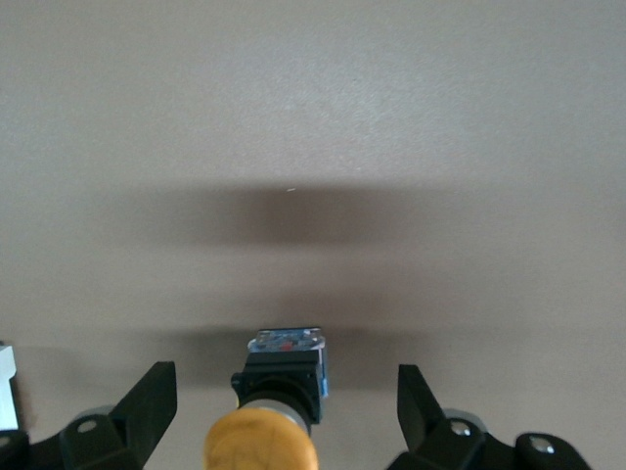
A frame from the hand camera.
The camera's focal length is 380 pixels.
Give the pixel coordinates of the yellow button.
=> 263,438
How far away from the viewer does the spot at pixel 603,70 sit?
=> 17.0 cm or so.
